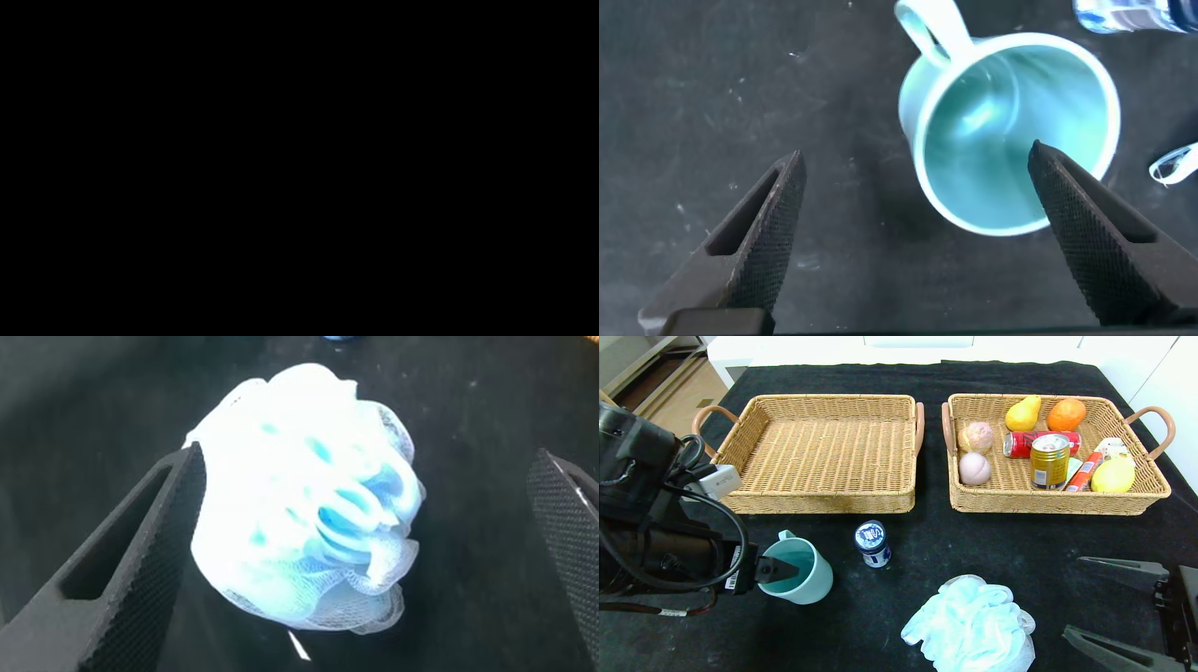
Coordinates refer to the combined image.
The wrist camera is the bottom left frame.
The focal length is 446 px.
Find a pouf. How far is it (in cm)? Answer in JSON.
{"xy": [309, 493], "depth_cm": 20.0}
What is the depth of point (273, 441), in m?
0.21
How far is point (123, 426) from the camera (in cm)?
41.9
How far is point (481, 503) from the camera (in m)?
0.27
